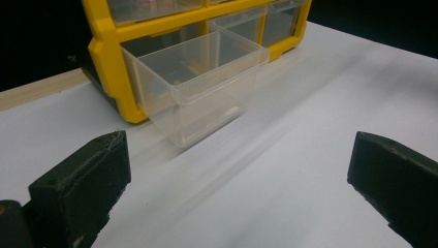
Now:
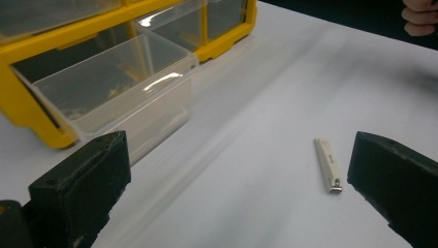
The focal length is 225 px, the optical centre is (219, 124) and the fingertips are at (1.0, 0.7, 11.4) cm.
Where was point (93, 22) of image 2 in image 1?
[179, 17]
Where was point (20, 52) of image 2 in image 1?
[127, 34]
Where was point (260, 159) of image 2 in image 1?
[309, 155]
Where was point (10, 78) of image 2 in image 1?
[118, 53]
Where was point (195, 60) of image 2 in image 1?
[265, 54]
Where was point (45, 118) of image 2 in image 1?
[131, 93]
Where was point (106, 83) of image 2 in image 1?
[172, 74]
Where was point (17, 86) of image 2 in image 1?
[120, 61]
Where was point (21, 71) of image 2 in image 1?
[126, 49]
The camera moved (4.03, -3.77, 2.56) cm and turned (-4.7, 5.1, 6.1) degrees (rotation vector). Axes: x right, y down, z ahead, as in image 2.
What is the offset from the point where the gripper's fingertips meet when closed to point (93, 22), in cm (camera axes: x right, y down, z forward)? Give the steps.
Same point in image 1: (179, 17)
Lens distortion: small
Corrected for the turn = (179, 17) rotated by (4.7, -5.1, -6.1) degrees = (143, -3)
Parallax in x = 143 - 93 = 50 px
Pixels from centre = 143 - 219 = -76 px
Depth = (focal length × move right - pixels from centre × move ahead) / parallax = (225 × 4.03 - (-76) × 2.56) / 50 = (906.75 - (-194.56)) / 50 = 1101.31 / 50 = 22.0 cm
Right of the camera = (x - centre x) × depth / focal length = (93 - 219) × 22.0 / 225 = -12.3 cm
Down from the camera = (y - centre y) × depth / focal length = (22 - 124) × 22.0 / 225 = -10.0 cm
From the fingertips = (right, down, depth) - fingertips = (-12.3, -10.0, 22.0) - (1.0, 0.7, 11.4) = (-13.3, -10.7, 10.6) cm
Would closing now pinch that exact spot? no
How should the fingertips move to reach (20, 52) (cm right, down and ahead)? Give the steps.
Same point in image 1: (127, 34)
Lens distortion: small
Corrected for the turn = (127, 34) rotated by (4.7, -5.1, -6.1) degrees = (88, 20)
Parallax in x = 88 - 20 = 68 px
Pixels from centre = 88 - 219 = -131 px
Depth = (focal length × move right - pixels from centre × move ahead) / parallax = (225 × 4.03 - (-131) × 2.56) / 68 = (906.75 - (-335.36)) / 68 = 1242.11 / 68 = 18.3 cm
Right of the camera ≈ -16.4 cm
Down from the camera ≈ -5.9 cm
From the fingertips = (right, down, depth) - fingertips = (-16.4, -5.9, 18.3) - (1.0, 0.7, 11.4) = (-17.4, -6.6, 6.9) cm
Would closing now pinch that exact spot? no
